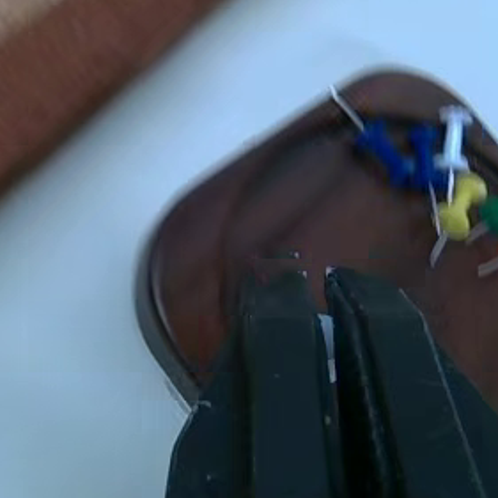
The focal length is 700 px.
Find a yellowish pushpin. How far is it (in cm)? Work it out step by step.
Position in the image: (470, 194)
Endpoints: (447, 235), (475, 176)
Size in the image = √((475 - 447)² + (235 - 176)²) = 65 px
True size ≈ 1.5 cm
Distance = focal length × true size / size in the image = 700 × 1.5 / 65 = 16.2 cm
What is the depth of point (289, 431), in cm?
6.3
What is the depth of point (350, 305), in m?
0.079
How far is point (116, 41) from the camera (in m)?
0.134
